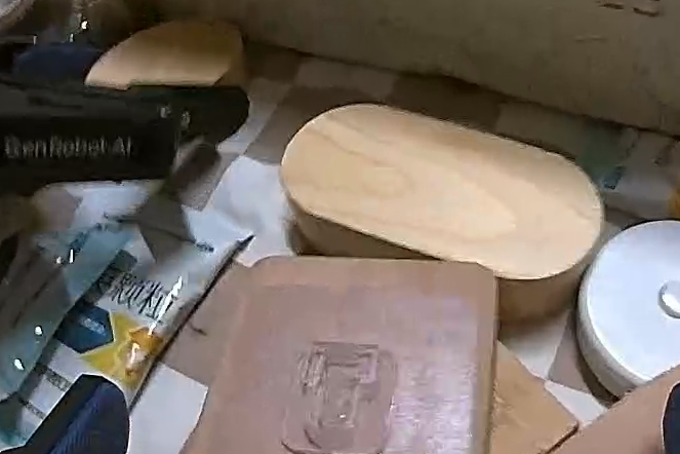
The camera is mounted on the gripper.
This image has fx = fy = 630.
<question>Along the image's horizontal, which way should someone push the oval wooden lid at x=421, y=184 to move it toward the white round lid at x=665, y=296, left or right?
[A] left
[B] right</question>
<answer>[B]</answer>
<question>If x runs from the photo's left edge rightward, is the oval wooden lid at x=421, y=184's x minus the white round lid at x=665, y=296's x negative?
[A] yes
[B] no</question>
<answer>[A]</answer>
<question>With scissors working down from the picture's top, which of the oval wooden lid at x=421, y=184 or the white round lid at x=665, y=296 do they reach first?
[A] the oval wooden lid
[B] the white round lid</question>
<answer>[A]</answer>
